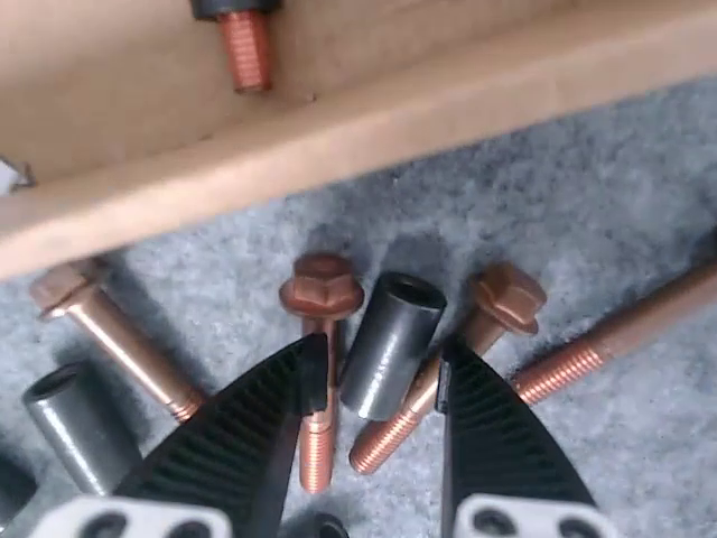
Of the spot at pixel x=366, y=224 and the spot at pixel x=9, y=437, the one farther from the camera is the spot at pixel x=9, y=437.
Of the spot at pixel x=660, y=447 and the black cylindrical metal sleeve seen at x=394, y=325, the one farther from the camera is the spot at pixel x=660, y=447.
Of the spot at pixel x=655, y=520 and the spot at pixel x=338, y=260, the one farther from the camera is the spot at pixel x=655, y=520.
